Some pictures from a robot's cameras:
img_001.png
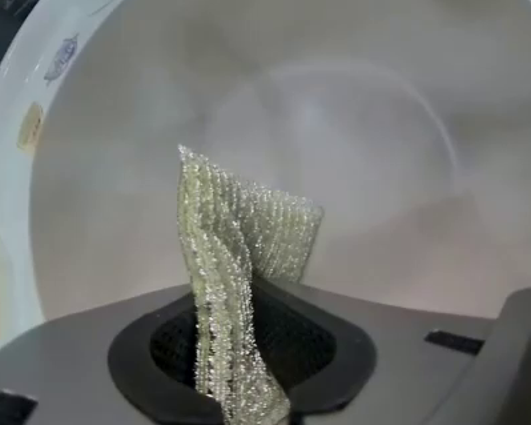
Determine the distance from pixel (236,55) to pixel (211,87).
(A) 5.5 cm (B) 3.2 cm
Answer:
B
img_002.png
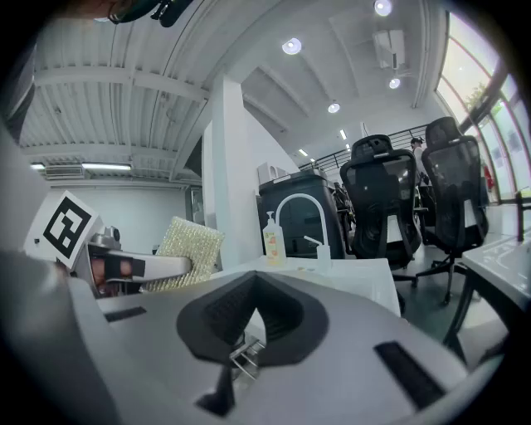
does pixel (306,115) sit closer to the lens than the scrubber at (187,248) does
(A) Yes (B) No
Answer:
B
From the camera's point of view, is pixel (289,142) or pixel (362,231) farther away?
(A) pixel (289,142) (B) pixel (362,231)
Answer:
A
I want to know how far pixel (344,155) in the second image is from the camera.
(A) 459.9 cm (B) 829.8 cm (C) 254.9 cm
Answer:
A
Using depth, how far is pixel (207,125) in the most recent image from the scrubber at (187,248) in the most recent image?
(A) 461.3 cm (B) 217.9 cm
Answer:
B
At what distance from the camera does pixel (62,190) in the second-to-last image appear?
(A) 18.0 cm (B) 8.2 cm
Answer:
B
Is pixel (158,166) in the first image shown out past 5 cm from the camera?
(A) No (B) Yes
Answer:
B
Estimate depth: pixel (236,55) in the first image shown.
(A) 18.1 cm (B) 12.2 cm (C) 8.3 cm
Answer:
B
